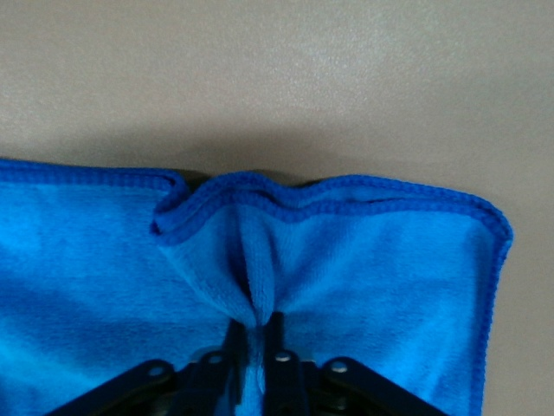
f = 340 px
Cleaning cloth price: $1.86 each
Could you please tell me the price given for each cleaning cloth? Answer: The price given is $1.86 for each cleaning cloth.
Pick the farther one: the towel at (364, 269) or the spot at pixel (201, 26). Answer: the towel at (364, 269)
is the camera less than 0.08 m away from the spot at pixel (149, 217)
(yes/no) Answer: no
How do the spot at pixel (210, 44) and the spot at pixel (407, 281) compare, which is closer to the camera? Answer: the spot at pixel (210, 44)
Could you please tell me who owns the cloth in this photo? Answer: I'm sorry, but I can't tell who owns the cloth from the photo.
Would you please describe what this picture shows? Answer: The picture shows a black two-fingered gripper pinching a bright blue cloth with darker blue stitched edges, lying on a plain beige-grey surface.
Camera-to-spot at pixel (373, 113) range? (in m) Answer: 0.13 m
